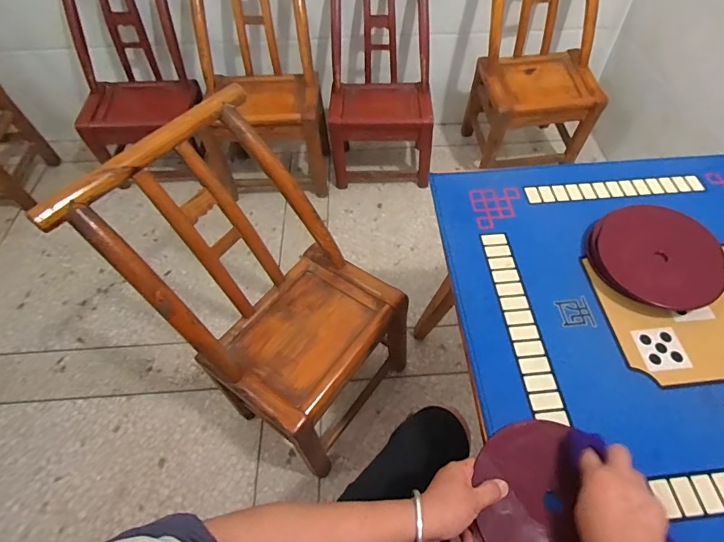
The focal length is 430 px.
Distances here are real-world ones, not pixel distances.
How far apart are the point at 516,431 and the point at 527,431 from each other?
14 millimetres

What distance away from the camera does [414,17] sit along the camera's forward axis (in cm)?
155.0

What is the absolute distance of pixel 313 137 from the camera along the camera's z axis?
1.50 metres

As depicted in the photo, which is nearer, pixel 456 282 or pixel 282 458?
pixel 456 282

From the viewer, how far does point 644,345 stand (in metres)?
0.58

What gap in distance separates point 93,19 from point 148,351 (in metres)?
1.12

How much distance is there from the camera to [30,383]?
129.6cm

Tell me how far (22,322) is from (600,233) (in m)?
1.70

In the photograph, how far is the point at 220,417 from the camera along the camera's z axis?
1251 mm

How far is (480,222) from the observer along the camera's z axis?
28.99 inches

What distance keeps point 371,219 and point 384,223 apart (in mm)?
57

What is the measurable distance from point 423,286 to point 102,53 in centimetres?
138.8

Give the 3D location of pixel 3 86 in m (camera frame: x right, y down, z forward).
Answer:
(-1.244, -0.645, 1.573)

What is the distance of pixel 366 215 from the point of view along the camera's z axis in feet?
5.39

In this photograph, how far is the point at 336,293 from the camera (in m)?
1.01

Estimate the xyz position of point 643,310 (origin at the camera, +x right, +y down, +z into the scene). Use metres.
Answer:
(0.425, 0.060, 0.617)

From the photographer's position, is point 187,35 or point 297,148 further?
point 297,148

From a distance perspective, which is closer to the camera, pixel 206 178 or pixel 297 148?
pixel 206 178

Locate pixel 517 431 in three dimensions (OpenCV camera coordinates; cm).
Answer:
(19.7, 20.3, 52.8)

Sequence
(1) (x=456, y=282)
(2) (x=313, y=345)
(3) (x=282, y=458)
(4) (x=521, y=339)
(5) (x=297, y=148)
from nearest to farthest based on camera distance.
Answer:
(4) (x=521, y=339), (1) (x=456, y=282), (2) (x=313, y=345), (3) (x=282, y=458), (5) (x=297, y=148)

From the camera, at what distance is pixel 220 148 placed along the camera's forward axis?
1.61 metres

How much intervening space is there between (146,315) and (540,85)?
159.9cm

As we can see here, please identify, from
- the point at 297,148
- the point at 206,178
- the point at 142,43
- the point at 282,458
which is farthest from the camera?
the point at 297,148
